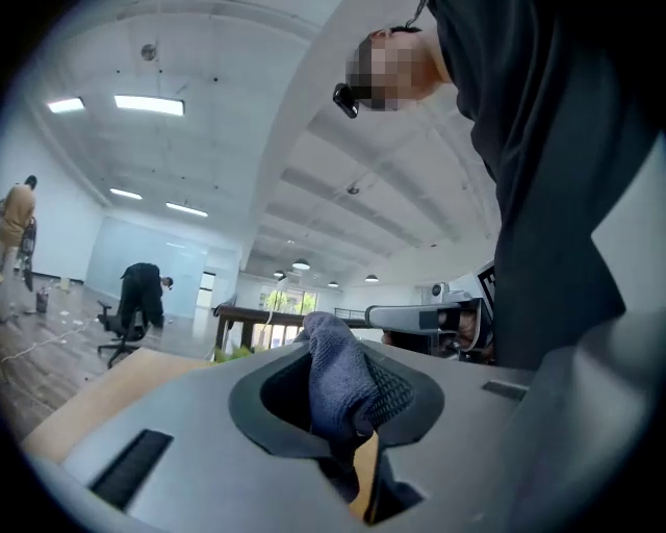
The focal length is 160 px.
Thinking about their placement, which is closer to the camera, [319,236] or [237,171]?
[237,171]

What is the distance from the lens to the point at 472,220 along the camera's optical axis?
11.612 feet

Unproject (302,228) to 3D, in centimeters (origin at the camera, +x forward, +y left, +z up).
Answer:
(491.3, 96.3, 117.7)

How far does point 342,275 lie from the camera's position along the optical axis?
6.756 metres

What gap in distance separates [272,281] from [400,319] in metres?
6.551

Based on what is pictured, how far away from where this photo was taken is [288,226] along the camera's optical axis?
4.887 meters

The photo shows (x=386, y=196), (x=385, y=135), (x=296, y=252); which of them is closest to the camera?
(x=385, y=135)

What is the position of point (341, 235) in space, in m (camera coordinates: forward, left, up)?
(5.225, -0.319, 0.991)

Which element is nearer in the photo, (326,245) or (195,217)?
(195,217)

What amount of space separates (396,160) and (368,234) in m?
2.974

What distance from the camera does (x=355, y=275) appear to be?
22.051 ft

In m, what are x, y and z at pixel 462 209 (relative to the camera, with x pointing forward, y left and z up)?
(3.276, -3.378, 1.441)

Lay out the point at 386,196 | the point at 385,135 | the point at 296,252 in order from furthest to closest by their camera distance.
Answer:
the point at 296,252
the point at 386,196
the point at 385,135

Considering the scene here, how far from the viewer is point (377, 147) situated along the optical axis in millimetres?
2226

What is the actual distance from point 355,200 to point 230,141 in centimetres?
302.2

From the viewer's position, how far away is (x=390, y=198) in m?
3.517

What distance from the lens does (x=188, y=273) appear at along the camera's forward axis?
3718mm

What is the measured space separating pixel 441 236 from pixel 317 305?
17.560 ft

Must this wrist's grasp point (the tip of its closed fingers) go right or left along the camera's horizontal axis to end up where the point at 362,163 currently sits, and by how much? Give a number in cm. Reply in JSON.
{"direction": "right", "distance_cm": 51.7}

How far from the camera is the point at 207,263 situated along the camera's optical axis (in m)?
4.285

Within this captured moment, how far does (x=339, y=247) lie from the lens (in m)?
5.792

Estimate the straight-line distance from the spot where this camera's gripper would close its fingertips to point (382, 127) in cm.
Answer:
283.9

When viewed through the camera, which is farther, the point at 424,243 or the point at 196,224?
the point at 424,243

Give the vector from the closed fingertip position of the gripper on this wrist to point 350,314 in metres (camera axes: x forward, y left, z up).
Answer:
(6.143, -0.721, -1.991)

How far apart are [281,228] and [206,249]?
8.385ft

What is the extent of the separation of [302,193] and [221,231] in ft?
9.289

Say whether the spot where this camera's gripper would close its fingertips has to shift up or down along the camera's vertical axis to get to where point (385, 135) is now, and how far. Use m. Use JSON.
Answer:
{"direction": "up", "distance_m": 2.079}
